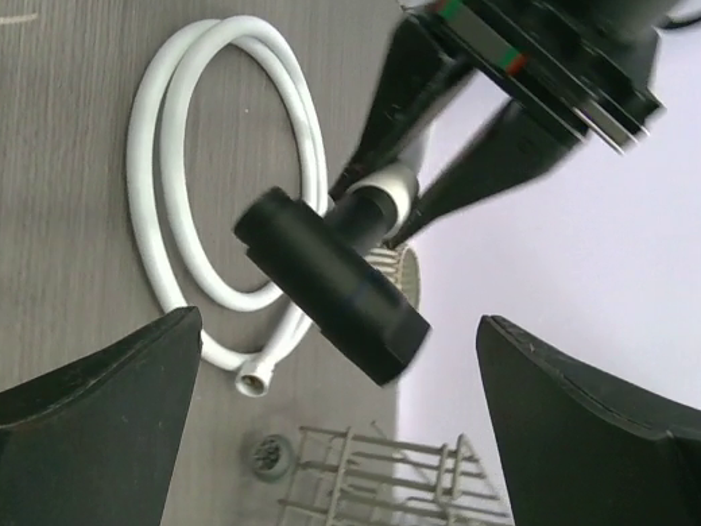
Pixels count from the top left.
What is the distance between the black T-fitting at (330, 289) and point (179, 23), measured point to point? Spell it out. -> Eleven inches
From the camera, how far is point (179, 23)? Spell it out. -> Thirteen inches
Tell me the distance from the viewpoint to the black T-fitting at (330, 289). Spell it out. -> Six inches
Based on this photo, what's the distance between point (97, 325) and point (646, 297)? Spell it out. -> Twenty-six inches
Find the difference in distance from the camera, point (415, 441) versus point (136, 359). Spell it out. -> Twenty-seven inches
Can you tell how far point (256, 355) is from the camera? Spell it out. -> Sixteen inches
